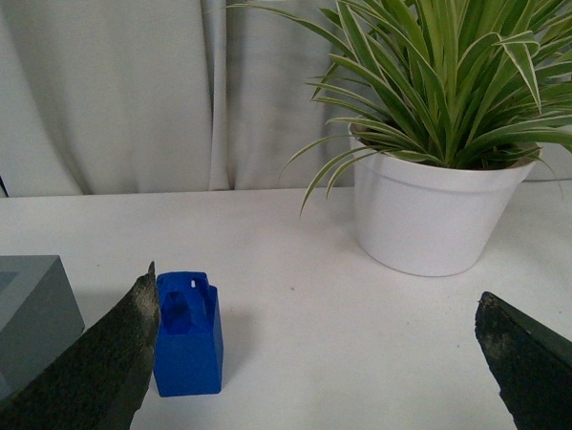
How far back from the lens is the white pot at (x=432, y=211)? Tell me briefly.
Maybe 14.0 inches.
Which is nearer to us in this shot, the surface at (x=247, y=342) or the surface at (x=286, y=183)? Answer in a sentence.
The surface at (x=247, y=342) sits closer.
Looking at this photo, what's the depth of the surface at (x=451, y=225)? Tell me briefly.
14.3 inches from the camera.
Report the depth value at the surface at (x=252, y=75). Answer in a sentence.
The depth is 18.8 inches.
